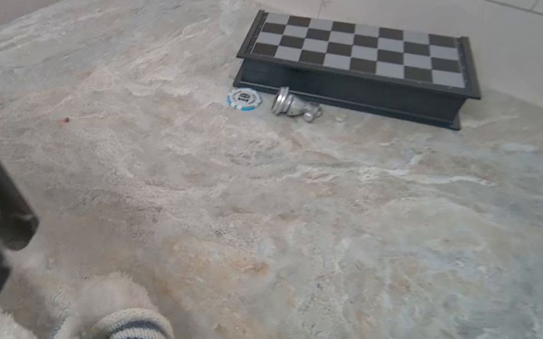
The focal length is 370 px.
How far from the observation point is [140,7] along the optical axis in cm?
62.3

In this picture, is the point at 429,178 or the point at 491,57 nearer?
the point at 429,178

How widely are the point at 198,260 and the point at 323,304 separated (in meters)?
0.101

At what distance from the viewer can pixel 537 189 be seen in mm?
445

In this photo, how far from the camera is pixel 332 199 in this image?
1.274 ft

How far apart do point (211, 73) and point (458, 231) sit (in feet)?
1.029

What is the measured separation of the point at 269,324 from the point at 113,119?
0.911ft

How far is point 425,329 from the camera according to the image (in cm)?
31.4

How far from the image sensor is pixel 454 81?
48.6cm

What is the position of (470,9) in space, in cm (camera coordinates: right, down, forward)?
(21.9, -17.5, 56.8)

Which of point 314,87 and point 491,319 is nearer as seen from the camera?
point 491,319

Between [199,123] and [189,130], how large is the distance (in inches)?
0.66

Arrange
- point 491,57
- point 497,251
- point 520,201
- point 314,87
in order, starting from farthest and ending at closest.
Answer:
point 491,57, point 314,87, point 520,201, point 497,251

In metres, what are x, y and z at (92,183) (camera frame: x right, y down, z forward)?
(-0.178, 0.013, 0.342)

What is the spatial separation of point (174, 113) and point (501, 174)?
13.06 inches

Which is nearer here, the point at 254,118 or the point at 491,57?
the point at 254,118

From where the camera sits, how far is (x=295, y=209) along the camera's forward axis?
0.371 meters

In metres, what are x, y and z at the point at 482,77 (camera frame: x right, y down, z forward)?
(0.244, -0.104, 0.591)

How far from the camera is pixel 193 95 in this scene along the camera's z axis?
469mm

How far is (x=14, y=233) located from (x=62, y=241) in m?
0.195

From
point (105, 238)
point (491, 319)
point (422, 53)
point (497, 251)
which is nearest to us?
point (105, 238)

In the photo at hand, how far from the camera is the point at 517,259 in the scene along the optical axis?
0.380 meters

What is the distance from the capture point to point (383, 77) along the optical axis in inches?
18.71
